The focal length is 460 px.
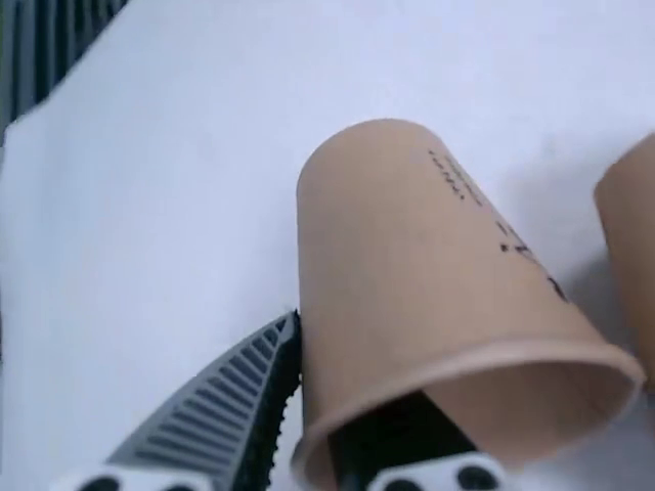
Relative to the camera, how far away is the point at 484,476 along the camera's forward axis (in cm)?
7.5

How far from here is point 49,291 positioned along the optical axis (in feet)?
1.15

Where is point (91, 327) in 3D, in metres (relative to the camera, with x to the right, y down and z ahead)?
(-0.155, 0.054, 0.305)

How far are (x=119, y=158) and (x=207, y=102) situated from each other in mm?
92

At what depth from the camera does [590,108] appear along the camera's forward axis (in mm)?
142

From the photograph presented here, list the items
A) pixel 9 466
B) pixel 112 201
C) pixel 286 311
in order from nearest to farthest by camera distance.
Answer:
pixel 286 311, pixel 112 201, pixel 9 466

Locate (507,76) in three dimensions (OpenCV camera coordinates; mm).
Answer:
(62, -58, 159)

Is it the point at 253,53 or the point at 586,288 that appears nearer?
the point at 586,288

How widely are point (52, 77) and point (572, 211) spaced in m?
0.62

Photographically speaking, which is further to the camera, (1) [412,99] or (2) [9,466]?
(2) [9,466]

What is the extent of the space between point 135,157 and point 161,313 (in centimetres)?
10.8

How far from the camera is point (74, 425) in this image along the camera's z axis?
303mm

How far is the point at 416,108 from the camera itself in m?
0.18

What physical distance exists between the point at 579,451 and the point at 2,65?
2.064 ft

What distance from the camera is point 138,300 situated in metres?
0.28

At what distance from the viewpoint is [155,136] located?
290mm

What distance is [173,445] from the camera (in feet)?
0.27

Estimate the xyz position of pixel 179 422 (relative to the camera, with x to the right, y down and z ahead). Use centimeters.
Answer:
(-2.8, 3.4, 8.8)

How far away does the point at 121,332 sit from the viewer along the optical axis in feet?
0.93

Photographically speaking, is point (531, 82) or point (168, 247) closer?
point (531, 82)

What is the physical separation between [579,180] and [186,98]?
0.718 feet

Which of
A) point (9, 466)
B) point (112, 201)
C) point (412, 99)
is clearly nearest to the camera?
point (412, 99)

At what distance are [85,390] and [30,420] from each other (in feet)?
0.28
